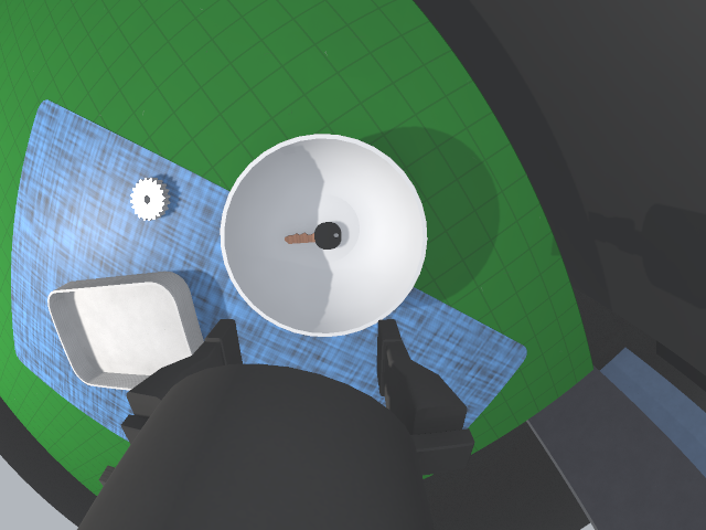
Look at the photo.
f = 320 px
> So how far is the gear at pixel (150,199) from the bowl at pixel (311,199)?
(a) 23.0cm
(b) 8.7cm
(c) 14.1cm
(c) 14.1cm
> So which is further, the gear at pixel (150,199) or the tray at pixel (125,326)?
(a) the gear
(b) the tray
(b) the tray
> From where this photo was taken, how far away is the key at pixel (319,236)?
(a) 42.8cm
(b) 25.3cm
(b) 25.3cm
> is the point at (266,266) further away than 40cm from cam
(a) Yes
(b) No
(b) No
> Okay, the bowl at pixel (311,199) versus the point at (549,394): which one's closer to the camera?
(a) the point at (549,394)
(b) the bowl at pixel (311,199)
(b) the bowl at pixel (311,199)
